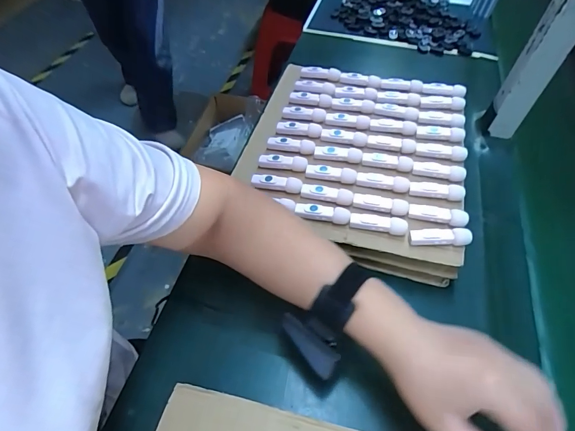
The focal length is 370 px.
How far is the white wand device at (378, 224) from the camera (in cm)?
43.1
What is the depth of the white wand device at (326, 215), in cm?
44.1
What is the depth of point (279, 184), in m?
0.46
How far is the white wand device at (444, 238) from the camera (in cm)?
41.8
